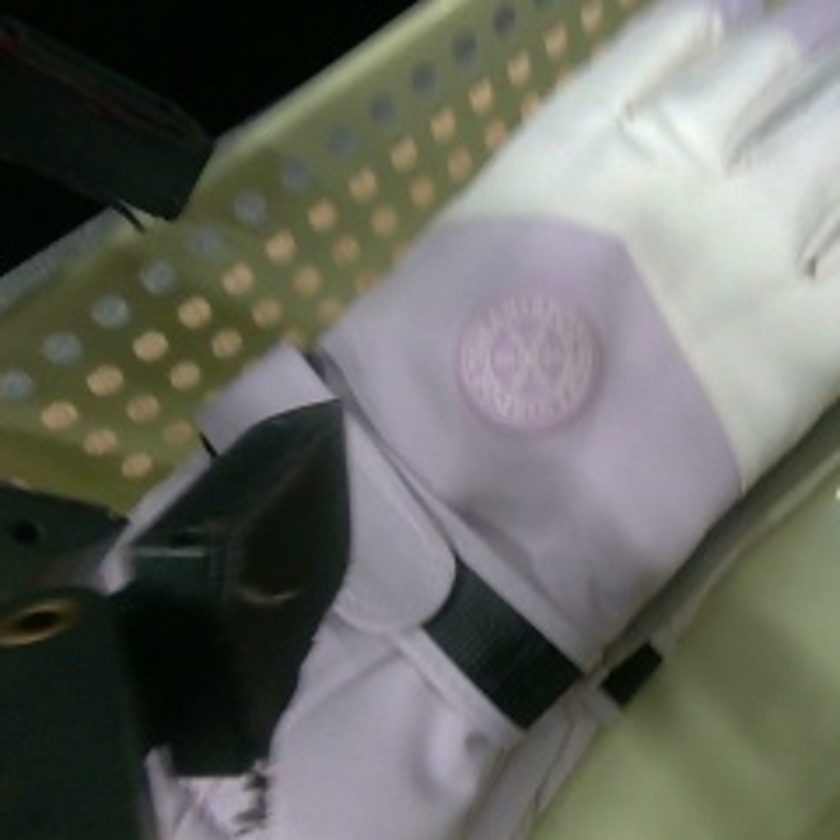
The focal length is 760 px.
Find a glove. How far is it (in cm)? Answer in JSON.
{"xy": [621, 351], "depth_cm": 16.2}
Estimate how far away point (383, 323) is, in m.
0.169
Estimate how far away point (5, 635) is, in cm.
6.6
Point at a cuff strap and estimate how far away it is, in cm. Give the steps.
Position in the image: (498, 652)
Edges: (447, 603), (555, 703)
Apparent size = √((555 - 447)² + (703 - 603)²) = 147 px
Real size ≈ 2.8 cm
Depth = focal length · real size / apparent size = 760 · 2.8 / 147 = 14.5 cm
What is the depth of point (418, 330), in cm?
16.4
